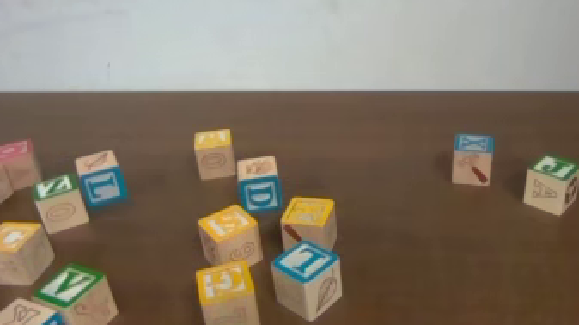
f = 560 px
1. Could you check which is nearer to the camera, the spot at [480, 267] or the spot at [564, 143]?
the spot at [480, 267]
2. What's the z-distance of the spot at [370, 119] from the camera? Report lengths in cm.
56.0 cm
3. Could you estimate how far the spot at [526, 191] is from the camera? Report lengths in cm.
40.5 cm
4. From the spot at [136, 2], how far is the spot at [258, 122]? Report lengths in cm.
19.5 cm
